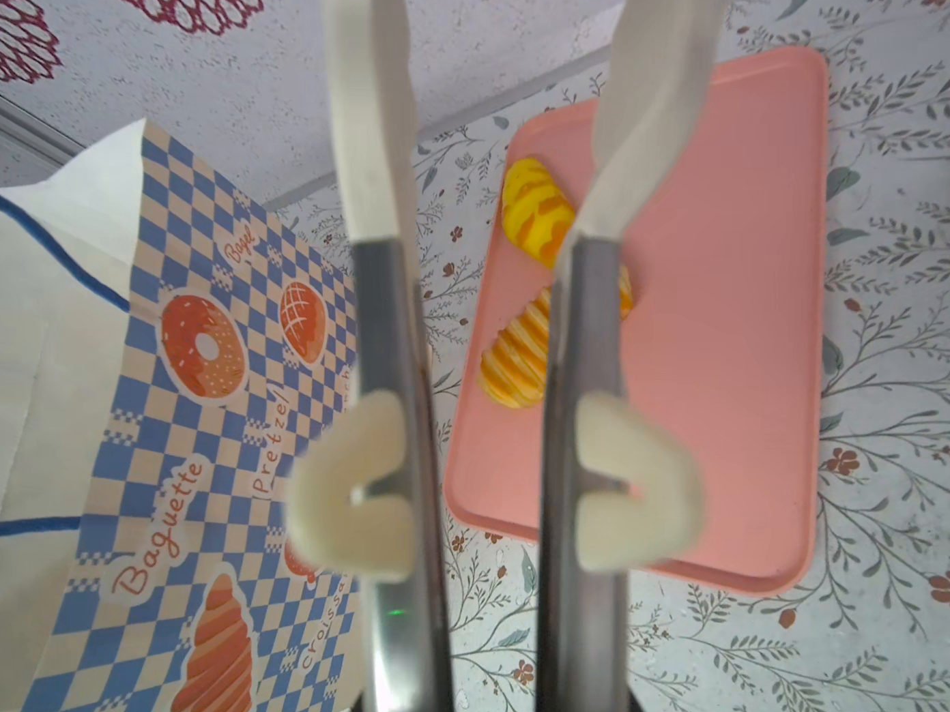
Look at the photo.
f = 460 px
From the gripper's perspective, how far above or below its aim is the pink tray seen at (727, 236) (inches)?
up by 1.2 inches

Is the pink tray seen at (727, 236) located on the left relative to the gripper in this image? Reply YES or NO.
NO

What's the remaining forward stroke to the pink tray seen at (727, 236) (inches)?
11.5 inches

